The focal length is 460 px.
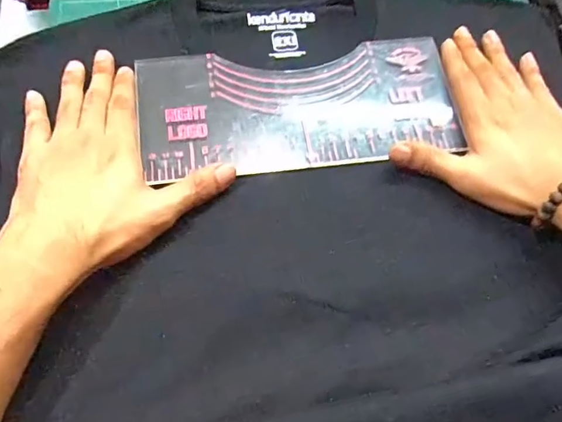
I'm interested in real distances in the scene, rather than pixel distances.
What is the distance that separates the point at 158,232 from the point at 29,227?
7.7 centimetres

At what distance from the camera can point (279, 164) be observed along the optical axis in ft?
1.15

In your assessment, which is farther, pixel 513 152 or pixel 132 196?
pixel 513 152

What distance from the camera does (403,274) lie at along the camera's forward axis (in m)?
0.35

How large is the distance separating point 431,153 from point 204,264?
18.6 cm

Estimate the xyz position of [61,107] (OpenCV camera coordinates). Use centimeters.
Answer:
(-16.5, -7.8, 34.3)

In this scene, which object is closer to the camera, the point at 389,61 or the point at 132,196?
the point at 132,196

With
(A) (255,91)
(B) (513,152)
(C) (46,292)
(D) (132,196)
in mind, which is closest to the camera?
(C) (46,292)

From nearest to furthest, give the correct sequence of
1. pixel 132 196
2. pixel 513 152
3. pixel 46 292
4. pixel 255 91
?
pixel 46 292, pixel 132 196, pixel 513 152, pixel 255 91

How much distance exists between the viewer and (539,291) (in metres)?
0.32

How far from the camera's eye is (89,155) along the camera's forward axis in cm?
30.8

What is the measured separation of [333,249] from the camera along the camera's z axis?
1.165ft

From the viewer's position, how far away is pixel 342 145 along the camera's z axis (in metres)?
0.36

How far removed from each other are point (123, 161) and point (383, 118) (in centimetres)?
20.3

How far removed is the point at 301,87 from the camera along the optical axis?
0.38 meters

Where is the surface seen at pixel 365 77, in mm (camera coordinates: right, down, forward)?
(71, -112, 384)

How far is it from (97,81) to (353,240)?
23.6 centimetres

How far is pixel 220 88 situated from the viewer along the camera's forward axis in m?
0.37

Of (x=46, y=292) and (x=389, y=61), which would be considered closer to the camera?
(x=46, y=292)

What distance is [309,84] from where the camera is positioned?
37.9 cm

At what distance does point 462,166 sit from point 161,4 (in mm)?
288

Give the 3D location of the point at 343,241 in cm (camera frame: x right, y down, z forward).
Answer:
(4.9, 2.4, 35.6)

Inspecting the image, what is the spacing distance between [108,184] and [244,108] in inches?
4.95
